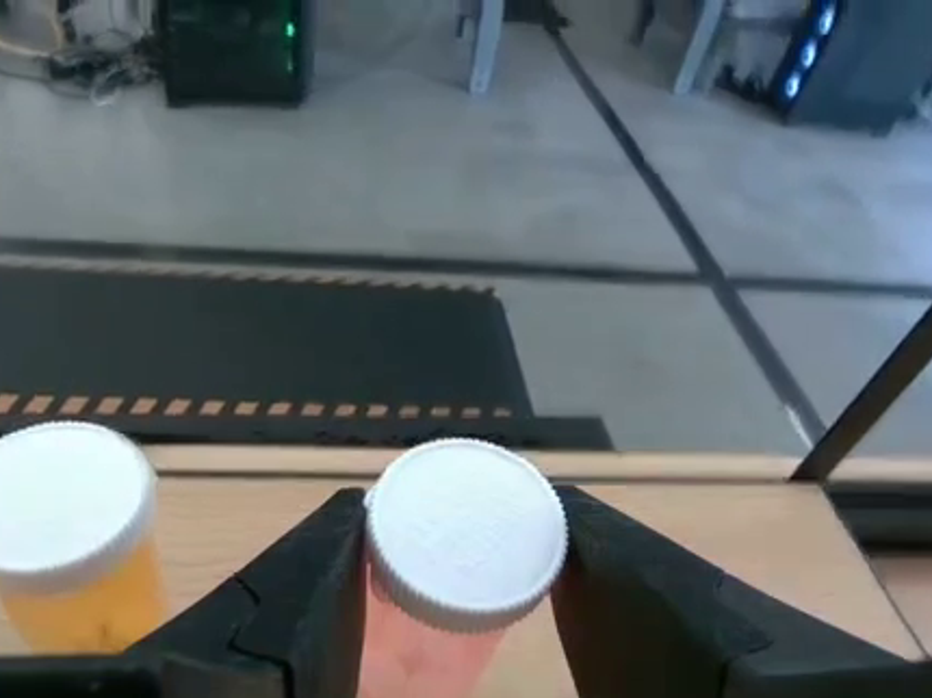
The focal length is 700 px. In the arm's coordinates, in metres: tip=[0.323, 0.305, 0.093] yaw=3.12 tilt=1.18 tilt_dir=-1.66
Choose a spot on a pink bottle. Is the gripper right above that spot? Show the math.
Pink bottle: pixel (467, 521)
Going straight down, the gripper lands at: (455, 519)
Gap right in the picture ≈ -0.002 m
Gap up in the picture ≈ -0.011 m
Picture right, in the arm's axes = (cos(yaw), sin(yaw)) = (cos(3.12), sin(3.12)) = (-1.000, 0.022)
Picture up, in the arm's axes = (-sin(yaw), cos(yaw)) = (-0.022, -1.000)
Move = gap right * picture right + gap up * picture up = -0.002 * (-1.000, 0.022) + (-0.011) * (-0.022, -1.000) = (0.002, 0.011) m
Goal = tip + move = (0.323, 0.305) + (0.002, 0.011) = (0.325, 0.316) m
Distance to move = sqrt(0.002^2 + 0.011^2) = 0.011 m
Lined up (within 0.02 m)? 0.011 < 0.02, so yes
